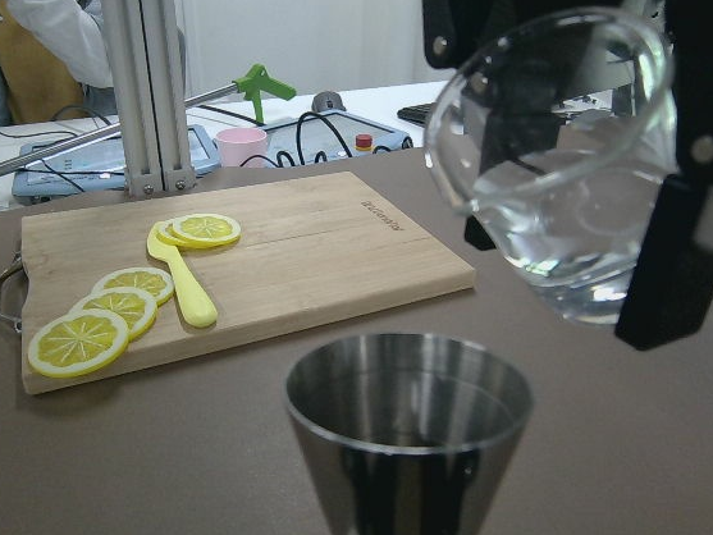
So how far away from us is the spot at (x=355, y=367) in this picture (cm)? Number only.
12.8
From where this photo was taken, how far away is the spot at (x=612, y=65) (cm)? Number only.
11.9
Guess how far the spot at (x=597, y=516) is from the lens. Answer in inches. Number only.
11.8
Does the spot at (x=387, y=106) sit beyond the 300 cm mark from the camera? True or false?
False.
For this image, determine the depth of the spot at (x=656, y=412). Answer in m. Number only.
0.366
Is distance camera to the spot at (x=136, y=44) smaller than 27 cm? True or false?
False.
